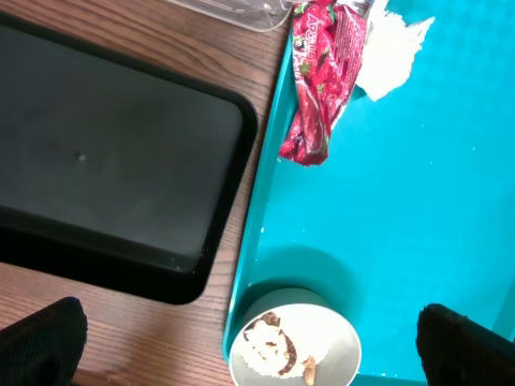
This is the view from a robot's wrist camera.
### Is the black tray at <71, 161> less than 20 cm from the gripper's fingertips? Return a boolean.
false

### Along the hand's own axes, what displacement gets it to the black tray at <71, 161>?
15.6 cm left, 3.4 cm down, 20.8 cm forward

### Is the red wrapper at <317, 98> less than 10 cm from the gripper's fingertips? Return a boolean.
false

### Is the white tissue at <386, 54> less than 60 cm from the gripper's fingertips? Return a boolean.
true

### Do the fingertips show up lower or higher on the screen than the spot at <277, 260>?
lower

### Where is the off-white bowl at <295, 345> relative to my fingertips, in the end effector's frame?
4.2 cm right, 21.7 cm down, 17.5 cm forward

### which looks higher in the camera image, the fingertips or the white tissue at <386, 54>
the white tissue at <386, 54>

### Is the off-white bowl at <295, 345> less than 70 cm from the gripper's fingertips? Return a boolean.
true

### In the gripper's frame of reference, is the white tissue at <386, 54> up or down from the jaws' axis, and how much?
5.2 cm up

